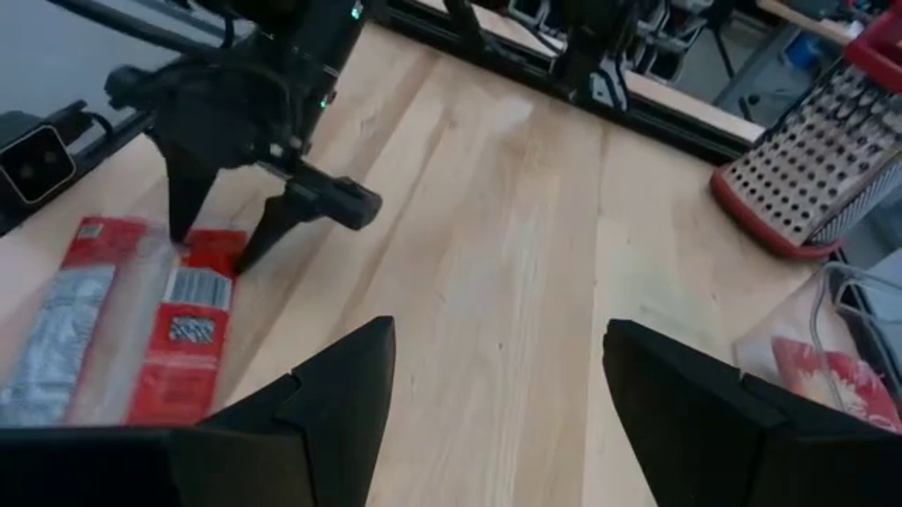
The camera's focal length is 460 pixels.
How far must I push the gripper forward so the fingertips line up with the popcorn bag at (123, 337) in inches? 5.8 in.
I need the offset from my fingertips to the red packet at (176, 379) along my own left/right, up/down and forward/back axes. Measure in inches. 6.9 in to the left, then 4.3 in down, then 5.2 in forward.
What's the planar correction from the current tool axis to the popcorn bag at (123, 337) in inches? 8.5 in to the left, then 3.5 in down.
